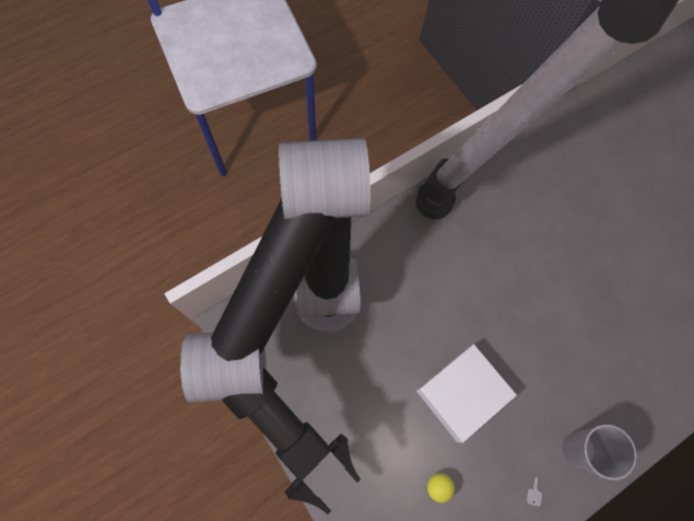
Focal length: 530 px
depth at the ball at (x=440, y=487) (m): 0.90
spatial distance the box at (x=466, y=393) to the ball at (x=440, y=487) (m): 0.16
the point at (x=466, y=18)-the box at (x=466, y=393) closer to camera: box at (x=466, y=393)
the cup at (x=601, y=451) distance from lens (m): 0.94
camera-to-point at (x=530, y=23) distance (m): 1.69
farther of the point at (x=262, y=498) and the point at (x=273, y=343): point at (x=262, y=498)
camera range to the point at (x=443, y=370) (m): 0.96
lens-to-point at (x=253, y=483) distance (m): 1.76
